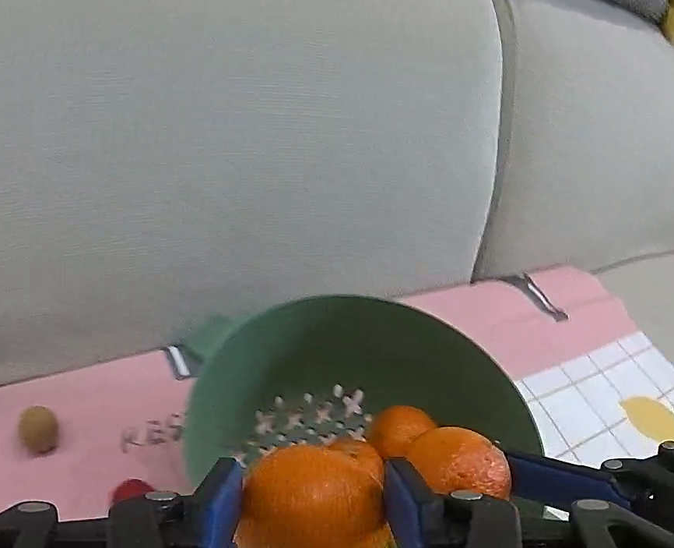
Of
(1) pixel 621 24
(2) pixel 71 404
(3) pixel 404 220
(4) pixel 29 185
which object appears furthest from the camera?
(1) pixel 621 24

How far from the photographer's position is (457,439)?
0.186 metres

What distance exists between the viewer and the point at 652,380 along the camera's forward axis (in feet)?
1.536

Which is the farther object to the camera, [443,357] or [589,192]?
[589,192]

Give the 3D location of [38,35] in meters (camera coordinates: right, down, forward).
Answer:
(-0.170, -0.141, 0.285)

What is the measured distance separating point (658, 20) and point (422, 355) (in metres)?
0.546

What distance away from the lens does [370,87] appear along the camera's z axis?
406 millimetres

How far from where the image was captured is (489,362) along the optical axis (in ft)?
1.103

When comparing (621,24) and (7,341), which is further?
(621,24)

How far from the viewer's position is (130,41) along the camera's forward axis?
31.4cm

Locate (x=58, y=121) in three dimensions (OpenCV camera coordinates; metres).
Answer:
(-0.161, -0.092, 0.306)

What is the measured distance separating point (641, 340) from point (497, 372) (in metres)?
0.265

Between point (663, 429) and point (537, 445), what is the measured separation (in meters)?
0.209

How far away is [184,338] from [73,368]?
3.25 inches

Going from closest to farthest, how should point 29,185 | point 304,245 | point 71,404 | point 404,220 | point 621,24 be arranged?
1. point 29,185
2. point 71,404
3. point 304,245
4. point 404,220
5. point 621,24

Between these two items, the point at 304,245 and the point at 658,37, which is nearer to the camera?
the point at 304,245

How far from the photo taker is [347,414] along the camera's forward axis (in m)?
0.376

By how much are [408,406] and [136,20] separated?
29.5 centimetres

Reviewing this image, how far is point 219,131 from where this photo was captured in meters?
0.360

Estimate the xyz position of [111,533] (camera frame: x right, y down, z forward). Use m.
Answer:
(-0.036, 0.041, 0.082)

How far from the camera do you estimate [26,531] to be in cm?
7.9

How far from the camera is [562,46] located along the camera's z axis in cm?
49.2

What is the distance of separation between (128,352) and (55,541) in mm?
318
